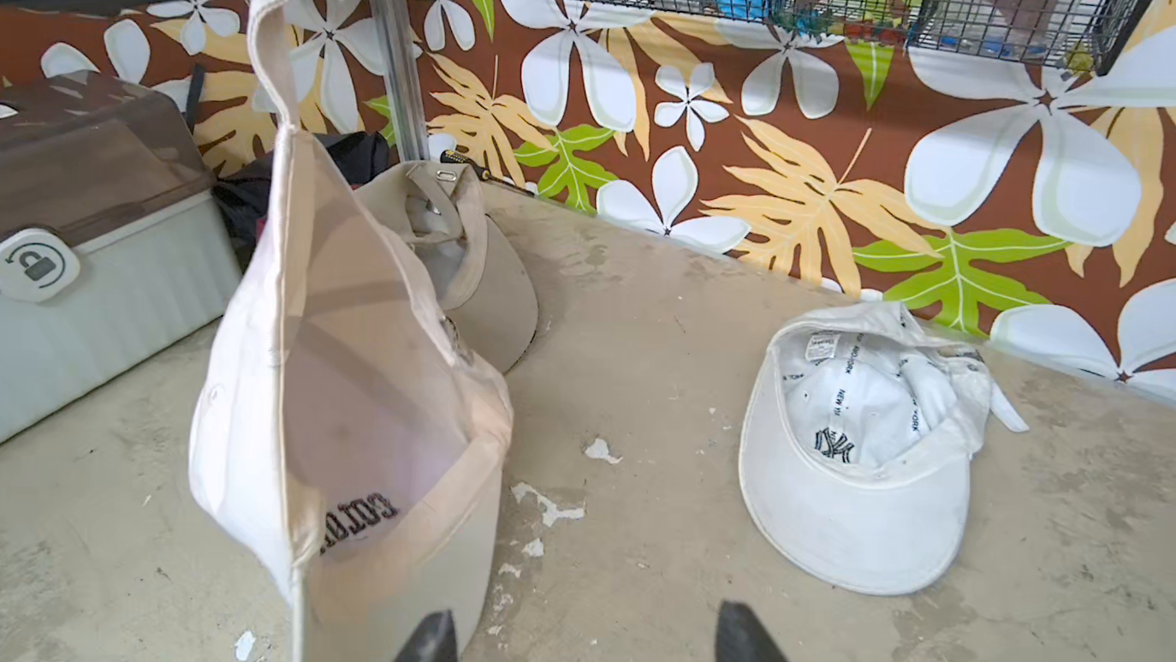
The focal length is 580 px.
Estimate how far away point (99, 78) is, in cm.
57.6
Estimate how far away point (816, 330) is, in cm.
51.1
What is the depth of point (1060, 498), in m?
0.447
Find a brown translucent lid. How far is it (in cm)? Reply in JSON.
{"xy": [47, 174], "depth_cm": 47.4}
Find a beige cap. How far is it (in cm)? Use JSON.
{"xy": [424, 199], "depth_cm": 62.5}
